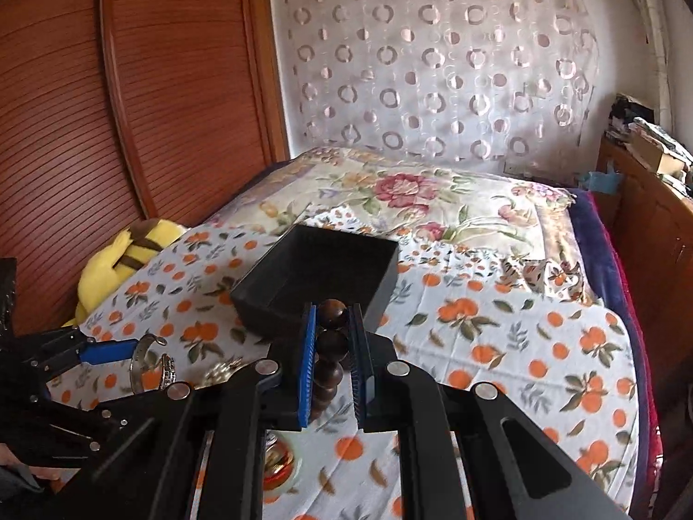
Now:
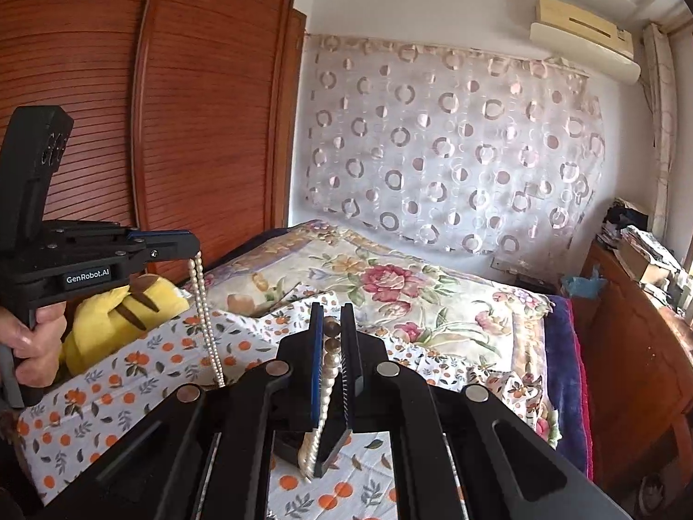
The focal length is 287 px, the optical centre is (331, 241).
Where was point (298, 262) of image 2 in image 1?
[305, 185]
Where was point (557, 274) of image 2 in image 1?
[572, 174]
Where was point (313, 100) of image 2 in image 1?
[291, 38]
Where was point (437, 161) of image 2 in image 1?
[429, 73]
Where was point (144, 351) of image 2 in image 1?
[144, 279]
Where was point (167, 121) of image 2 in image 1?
[144, 75]
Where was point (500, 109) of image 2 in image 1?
[483, 14]
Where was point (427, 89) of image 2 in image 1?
[404, 5]
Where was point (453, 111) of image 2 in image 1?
[435, 21]
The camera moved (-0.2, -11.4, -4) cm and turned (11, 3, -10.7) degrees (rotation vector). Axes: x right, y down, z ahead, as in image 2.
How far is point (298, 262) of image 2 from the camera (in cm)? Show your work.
Same point in image 1: (305, 185)
Lens distortion: small
Corrected for the turn = (305, 185) rotated by (-11, -3, 10.7) degrees = (296, 235)
Parallax in y = 235 - 262 = -27 px
Pixels from centre = 235 - 241 = -6 px
Depth = (focal length * move down - pixels from centre * move ahead) / parallax = (287 * (-11.4) - (-6) * (-4)) / (-27) = (-3271.8 - 24) / (-27) = -3295.8 / (-27) = 122.1 cm
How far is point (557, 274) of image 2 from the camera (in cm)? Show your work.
Same point in image 1: (572, 174)
Lens distortion: too large to triangulate
Depth by eye ~ 158.7 cm
